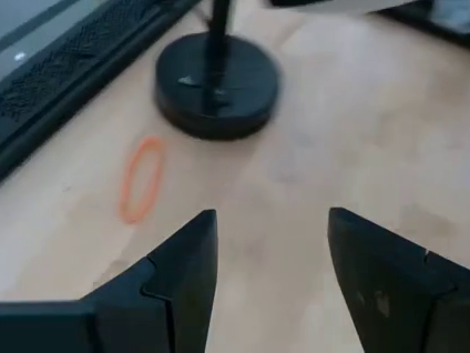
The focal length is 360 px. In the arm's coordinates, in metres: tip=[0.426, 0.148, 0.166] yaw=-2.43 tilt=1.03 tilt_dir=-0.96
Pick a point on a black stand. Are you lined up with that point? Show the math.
Black stand: pixel (216, 71)
Where the gripper would land if lowered vertically: (215, 338)
Gap right in the image ~ -0.012 m
Gap up in the image ~ 0.224 m
Image right, in the arm's axes = (cos(yaw), sin(yaw)) = (cos(-2.43), sin(-2.43)) = (-0.757, -0.653)
Image up, in the arm's axes = (-sin(yaw), cos(yaw)) = (0.653, -0.757)
Move = gap right * image right + gap up * image up = -0.012 * (-0.757, -0.653) + 0.224 * (0.653, -0.757) = (0.155, -0.162) m
New position = tip + move = (0.426, 0.148) + (0.155, -0.162) = (0.581, -0.014) m
Length of the move = sqrt(0.155**2 + (-0.162)**2) = 0.224 m
Lined up (within 0.02 m)? 0.224 >= 0.02, so no
